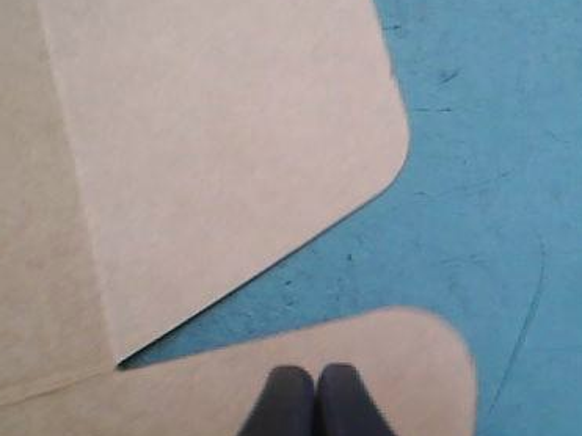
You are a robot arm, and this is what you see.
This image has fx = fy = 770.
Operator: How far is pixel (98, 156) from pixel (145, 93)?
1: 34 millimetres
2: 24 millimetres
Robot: 2
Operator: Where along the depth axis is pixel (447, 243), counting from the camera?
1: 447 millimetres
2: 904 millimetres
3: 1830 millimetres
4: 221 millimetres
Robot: 4
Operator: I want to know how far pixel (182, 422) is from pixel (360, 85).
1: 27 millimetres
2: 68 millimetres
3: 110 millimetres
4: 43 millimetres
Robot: 3
